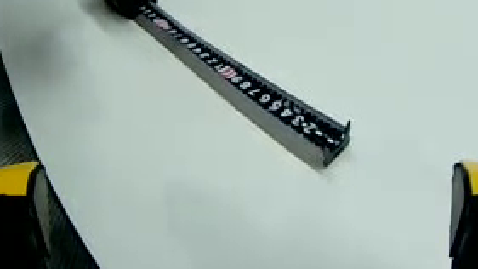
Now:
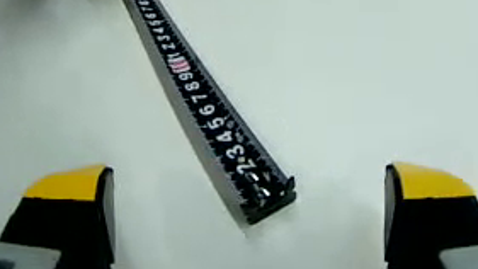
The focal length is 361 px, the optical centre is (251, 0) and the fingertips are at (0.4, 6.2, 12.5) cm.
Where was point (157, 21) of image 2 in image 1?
[191, 43]
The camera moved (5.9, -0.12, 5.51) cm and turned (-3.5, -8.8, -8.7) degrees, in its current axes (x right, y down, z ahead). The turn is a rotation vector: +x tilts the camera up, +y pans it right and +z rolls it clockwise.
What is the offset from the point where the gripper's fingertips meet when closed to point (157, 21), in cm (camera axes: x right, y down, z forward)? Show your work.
Match in image 1: (191, 43)
Lens distortion: small
Without the rotation = (191, 43) rotated by (3.5, 8.8, 8.7) degrees = (243, 15)
Shift in x = 243 - 157 = 86 px
Pixels from centre = 243 - 251 = -8 px
Depth = (focal length × move right - pixels from centre × move ahead) / shift = (361 × 5.9 - (-8) × 5.51) / 86 = (2129.9 - (-44.08)) / 86 = 2173.98 / 86 = 25.3 cm
Right of the camera ≈ -6.8 cm
Down from the camera ≈ 1.5 cm
Offset = (right, down, depth) - fingertips = (-6.8, 1.5, 25.3) - (0.4, 6.2, 12.5) = (-7.2, -4.7, 12.8) cm
Would closing now pinch that exact spot? no
